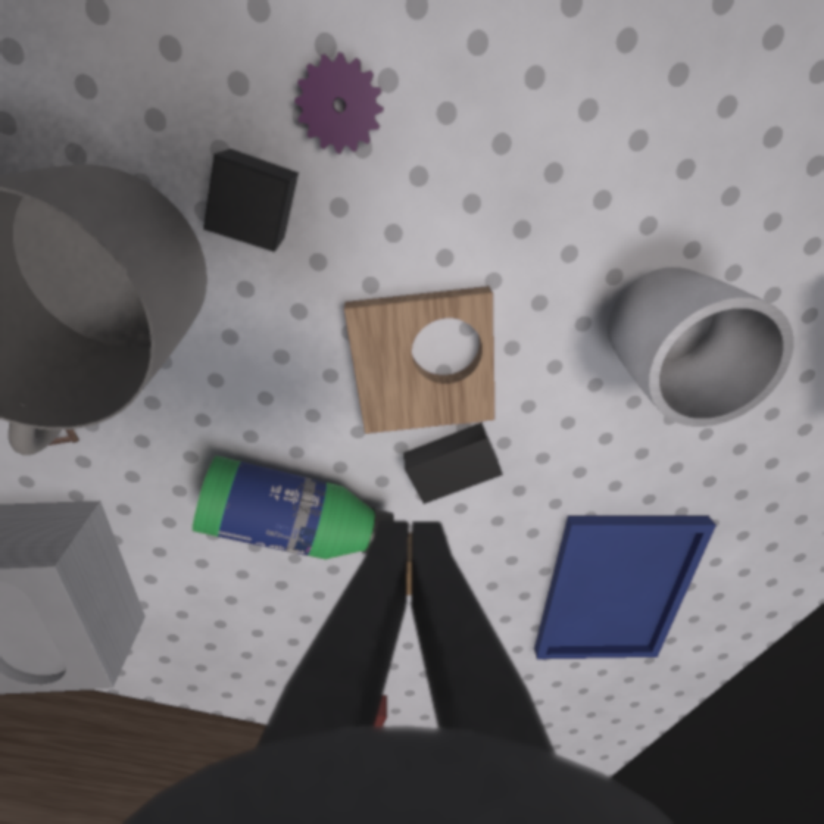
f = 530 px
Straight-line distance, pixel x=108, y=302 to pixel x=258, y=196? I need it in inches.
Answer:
4
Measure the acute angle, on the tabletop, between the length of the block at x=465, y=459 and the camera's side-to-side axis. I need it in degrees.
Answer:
24
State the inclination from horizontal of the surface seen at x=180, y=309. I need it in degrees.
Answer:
89
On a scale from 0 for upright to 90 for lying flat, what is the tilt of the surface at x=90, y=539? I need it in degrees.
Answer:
0
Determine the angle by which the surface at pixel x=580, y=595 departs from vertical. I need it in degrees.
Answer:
90
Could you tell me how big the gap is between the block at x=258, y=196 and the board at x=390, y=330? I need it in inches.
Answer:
2
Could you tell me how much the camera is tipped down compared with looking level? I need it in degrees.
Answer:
59
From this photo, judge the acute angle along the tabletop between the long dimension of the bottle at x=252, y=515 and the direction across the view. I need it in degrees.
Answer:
20
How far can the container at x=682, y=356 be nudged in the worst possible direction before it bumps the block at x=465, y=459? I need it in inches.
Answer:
3
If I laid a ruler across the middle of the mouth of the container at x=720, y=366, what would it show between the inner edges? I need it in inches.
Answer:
2
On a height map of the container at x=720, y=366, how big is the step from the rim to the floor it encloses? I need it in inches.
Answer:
2
